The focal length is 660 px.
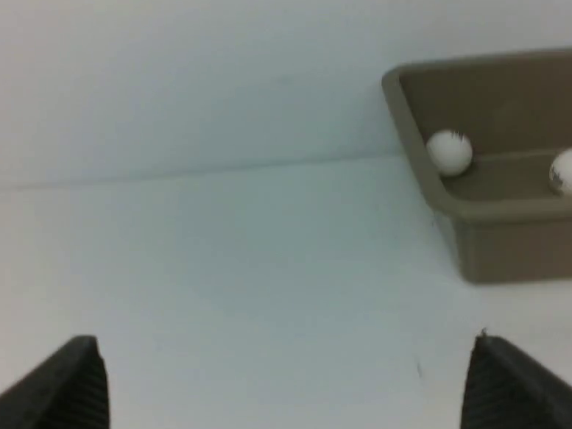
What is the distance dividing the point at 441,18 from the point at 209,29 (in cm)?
18.9

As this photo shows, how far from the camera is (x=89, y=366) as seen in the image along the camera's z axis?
0.345 feet

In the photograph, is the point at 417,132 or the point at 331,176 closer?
the point at 417,132

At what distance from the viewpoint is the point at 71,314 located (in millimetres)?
492

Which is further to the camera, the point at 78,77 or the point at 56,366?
the point at 78,77

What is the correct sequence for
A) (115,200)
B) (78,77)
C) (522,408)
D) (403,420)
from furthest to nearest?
(115,200) > (78,77) > (403,420) > (522,408)

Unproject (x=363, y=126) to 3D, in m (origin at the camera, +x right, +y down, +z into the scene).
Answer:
(0.070, -0.081, 0.607)

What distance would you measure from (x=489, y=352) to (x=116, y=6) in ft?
1.585

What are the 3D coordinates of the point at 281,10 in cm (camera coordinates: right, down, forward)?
(-0.4, -16.3, 53.3)

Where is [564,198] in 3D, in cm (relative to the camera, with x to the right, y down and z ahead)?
(16.7, -1.0, 40.4)

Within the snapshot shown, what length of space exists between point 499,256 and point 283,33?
0.819 feet

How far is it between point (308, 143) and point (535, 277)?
0.791 ft

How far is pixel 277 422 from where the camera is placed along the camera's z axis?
1.305ft

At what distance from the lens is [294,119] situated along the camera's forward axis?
0.597 metres

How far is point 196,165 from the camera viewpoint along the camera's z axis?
62.0 cm

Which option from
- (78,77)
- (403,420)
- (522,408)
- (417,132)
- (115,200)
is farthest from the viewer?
(115,200)

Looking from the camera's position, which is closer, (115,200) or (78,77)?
(78,77)

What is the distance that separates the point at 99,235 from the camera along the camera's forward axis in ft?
1.888

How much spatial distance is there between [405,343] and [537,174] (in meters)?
0.240

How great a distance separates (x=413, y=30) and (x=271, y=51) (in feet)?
0.387

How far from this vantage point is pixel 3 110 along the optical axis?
0.571 metres

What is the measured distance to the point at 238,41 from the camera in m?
0.547

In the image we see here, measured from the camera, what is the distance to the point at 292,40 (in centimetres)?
54.9
